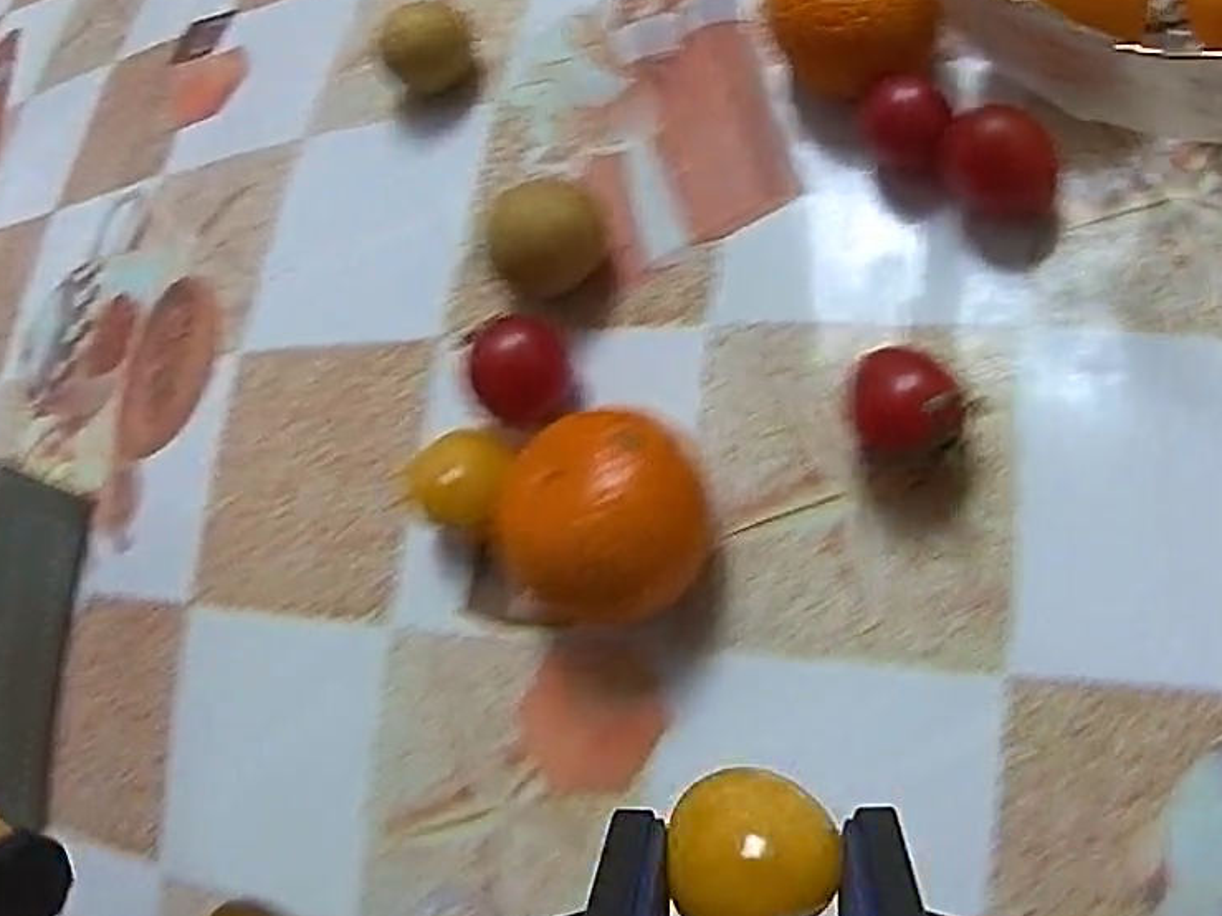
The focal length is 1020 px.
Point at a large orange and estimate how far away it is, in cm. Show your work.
Location: (602, 508)
Endpoints: (583, 412), (618, 624)
Size in pixels = sqrt((618 - 583)^2 + (624 - 412)^2) = 215 px
Real size ≈ 3.7 cm
Depth = focal length * real size / size in pixels = 1020 * 3.7 / 215 = 17.6 cm
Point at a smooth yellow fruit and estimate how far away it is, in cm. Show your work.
Location: (455, 478)
Endpoints: (437, 527), (471, 428)
Size in pixels = sqrt((471 - 437)^2 + (527 - 428)^2) = 105 px
Real size ≈ 2.1 cm
Depth = focal length * real size / size in pixels = 1020 * 2.1 / 105 = 20.4 cm
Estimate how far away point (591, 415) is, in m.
0.176
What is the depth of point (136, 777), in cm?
22.3
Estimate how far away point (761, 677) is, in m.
0.186
